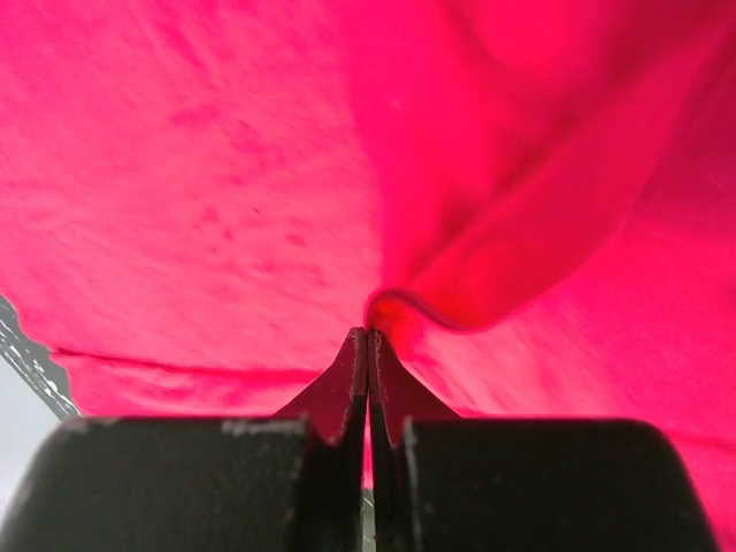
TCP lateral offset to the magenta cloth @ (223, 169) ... Left by 0.067 m.
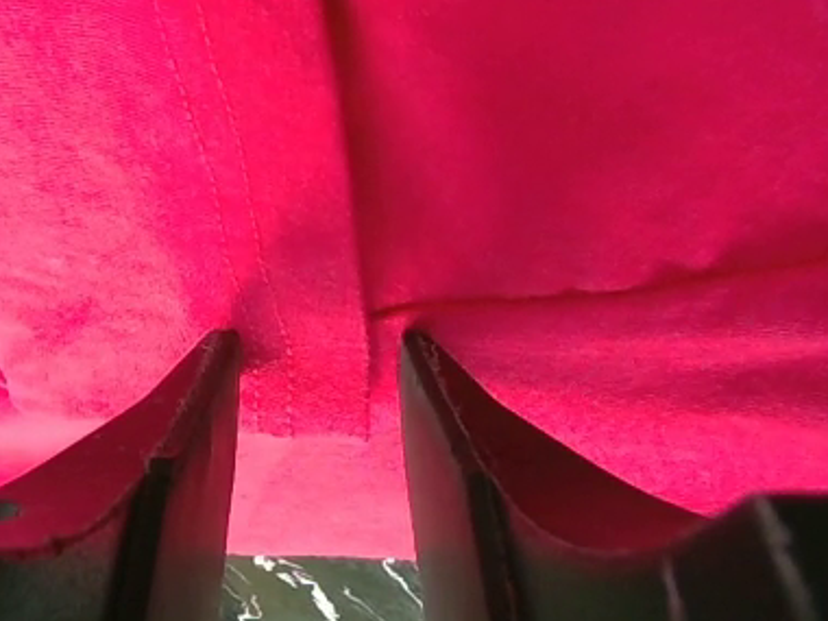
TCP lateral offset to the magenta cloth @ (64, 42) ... Left by 0.037 m.
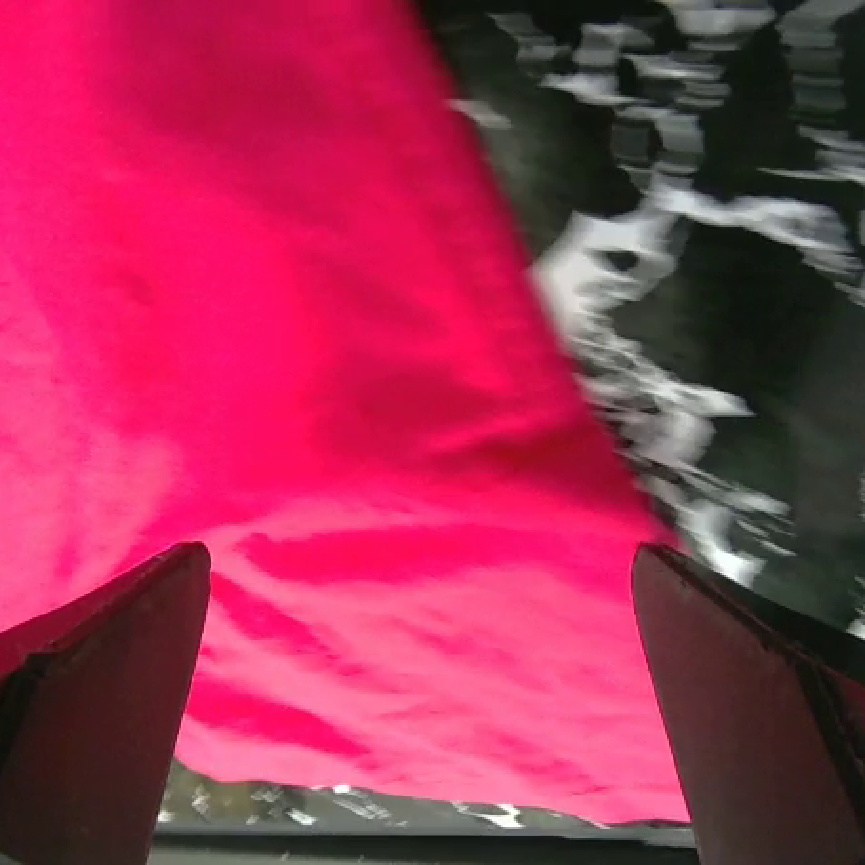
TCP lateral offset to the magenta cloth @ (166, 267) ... Left by 0.044 m.
